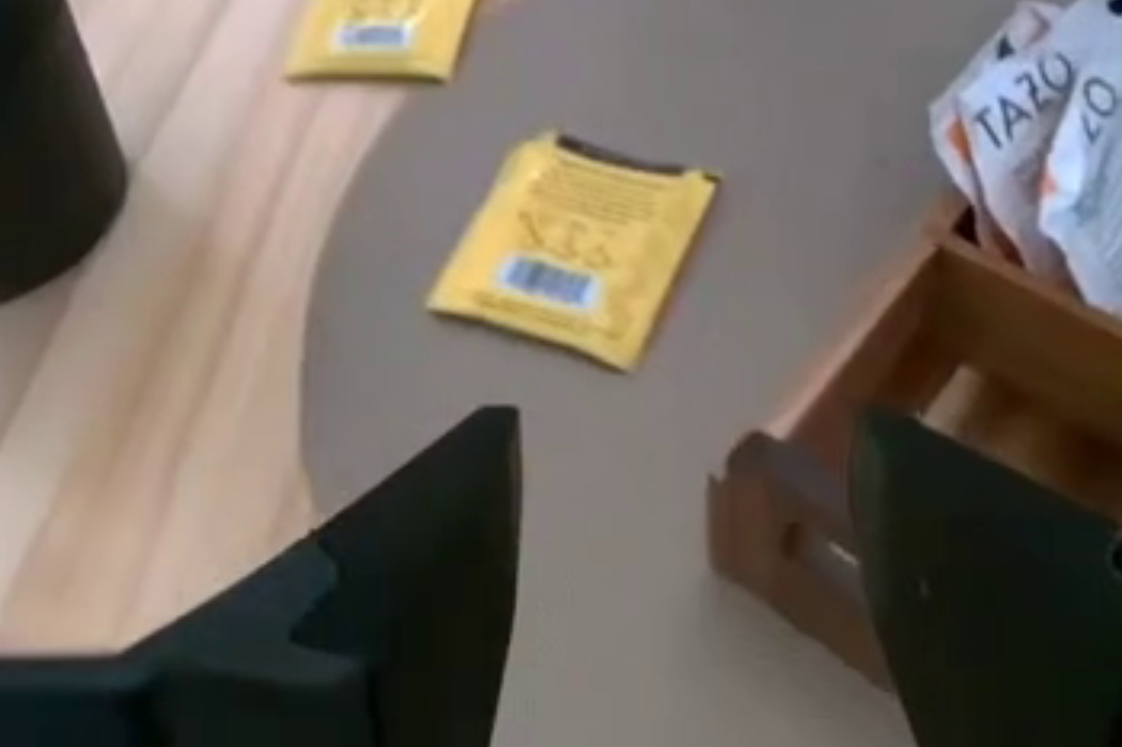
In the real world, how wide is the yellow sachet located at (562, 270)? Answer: 6.4 centimeters
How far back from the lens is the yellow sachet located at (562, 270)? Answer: 30.4 centimeters
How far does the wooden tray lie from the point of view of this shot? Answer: 24.4 centimeters
